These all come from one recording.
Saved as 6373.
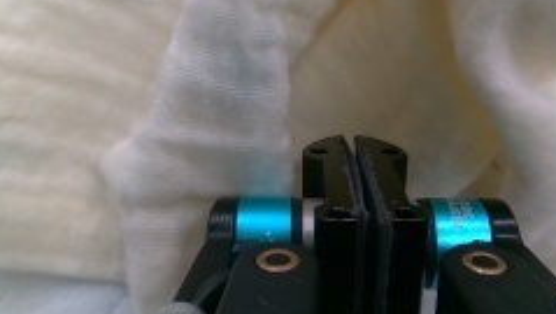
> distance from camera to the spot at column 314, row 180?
about 8.8 cm
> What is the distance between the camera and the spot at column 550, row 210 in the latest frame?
about 8.3 cm
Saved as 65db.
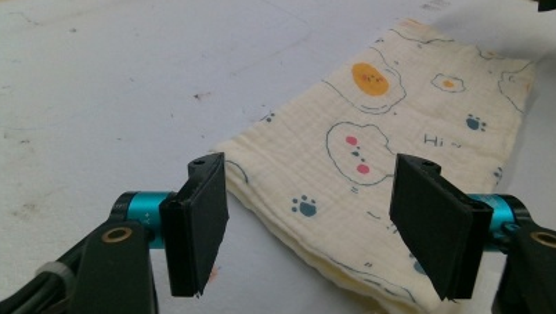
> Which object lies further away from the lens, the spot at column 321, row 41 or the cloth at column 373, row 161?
the spot at column 321, row 41
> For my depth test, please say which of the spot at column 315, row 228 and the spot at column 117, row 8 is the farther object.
the spot at column 117, row 8
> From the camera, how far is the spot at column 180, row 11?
about 32.5 cm
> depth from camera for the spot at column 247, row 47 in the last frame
about 28.9 cm
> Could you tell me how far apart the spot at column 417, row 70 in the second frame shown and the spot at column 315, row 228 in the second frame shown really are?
about 20.2 cm
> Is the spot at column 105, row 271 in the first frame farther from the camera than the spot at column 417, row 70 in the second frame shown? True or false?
false
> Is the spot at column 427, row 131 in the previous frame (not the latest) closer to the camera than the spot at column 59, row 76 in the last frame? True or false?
true
